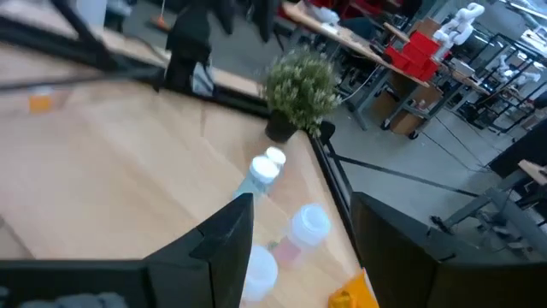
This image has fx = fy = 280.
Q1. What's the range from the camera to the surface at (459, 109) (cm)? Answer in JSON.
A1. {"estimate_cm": 528.8}

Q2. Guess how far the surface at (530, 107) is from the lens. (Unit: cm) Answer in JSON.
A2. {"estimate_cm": 469.9}

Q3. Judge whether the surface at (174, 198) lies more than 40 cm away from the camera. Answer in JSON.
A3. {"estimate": false}

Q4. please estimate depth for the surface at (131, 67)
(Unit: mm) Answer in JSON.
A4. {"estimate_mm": 580}

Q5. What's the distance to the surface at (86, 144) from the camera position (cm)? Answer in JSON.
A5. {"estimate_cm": 25.8}

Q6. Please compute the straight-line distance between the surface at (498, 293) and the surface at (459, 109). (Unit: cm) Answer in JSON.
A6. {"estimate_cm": 638.5}

